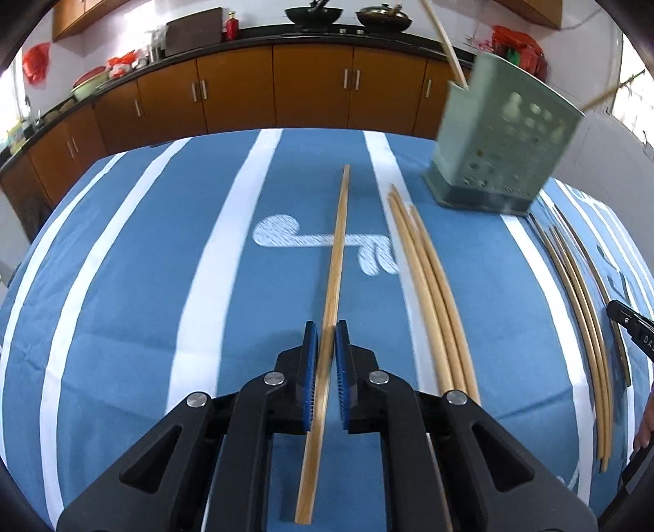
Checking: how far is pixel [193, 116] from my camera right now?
1.033 m.

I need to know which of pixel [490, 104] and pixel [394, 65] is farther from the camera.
Pixel [394, 65].

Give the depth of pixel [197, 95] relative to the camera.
0.943 m.

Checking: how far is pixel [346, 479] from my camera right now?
0.085 m.

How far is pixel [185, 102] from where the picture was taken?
0.957 m.

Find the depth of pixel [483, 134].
0.147 m.

